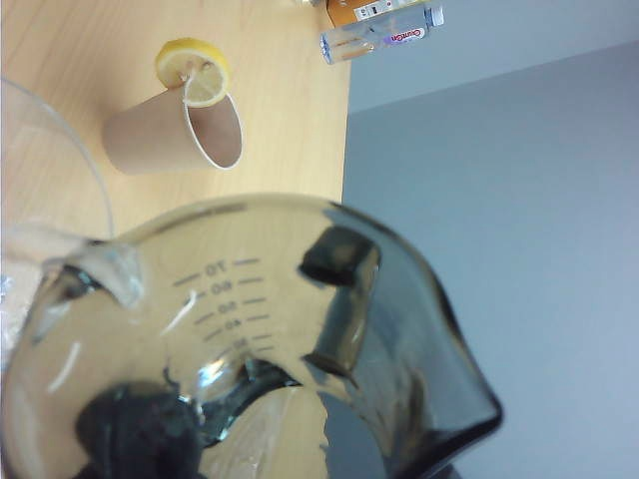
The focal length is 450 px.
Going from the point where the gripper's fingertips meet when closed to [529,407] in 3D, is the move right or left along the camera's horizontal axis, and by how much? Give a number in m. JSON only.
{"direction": "right", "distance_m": 0.726}

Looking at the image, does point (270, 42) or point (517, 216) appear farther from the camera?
point (517, 216)

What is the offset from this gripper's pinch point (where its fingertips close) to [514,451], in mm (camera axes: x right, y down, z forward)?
(656, 693, 1464)

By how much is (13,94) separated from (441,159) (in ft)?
7.31

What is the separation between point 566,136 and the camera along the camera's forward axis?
208.8 centimetres

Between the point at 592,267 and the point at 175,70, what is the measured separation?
1811 mm

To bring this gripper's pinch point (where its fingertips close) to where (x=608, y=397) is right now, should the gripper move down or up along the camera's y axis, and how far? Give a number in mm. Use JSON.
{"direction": "down", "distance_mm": 492}

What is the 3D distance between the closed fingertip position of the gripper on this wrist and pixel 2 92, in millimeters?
321

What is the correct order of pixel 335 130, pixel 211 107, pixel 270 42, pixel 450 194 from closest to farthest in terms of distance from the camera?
pixel 211 107
pixel 270 42
pixel 335 130
pixel 450 194

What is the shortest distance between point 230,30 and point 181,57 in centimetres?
29.7

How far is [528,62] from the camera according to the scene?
7.745 feet

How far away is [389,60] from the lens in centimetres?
250.2

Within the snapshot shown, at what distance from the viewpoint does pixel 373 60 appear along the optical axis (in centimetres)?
251.7

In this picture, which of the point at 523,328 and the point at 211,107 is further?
the point at 523,328

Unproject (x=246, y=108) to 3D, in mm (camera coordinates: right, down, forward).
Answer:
(-104, -171, 599)

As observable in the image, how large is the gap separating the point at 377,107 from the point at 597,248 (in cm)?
151.6

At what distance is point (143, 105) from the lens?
0.36m

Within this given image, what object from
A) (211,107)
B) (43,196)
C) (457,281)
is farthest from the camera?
(457,281)

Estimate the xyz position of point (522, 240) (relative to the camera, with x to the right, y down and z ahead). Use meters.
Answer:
(0.830, 0.012, 1.916)

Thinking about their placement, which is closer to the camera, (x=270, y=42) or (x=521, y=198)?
(x=270, y=42)

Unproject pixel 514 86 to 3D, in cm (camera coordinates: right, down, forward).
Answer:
(99.7, -79.9, 240.2)

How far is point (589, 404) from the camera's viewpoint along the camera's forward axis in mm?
1525

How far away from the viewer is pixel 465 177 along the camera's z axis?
7.295 feet

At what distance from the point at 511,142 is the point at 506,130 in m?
0.09

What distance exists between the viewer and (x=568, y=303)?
171.0 centimetres

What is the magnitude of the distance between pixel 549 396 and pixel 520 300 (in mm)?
367

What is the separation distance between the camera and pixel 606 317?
5.335ft
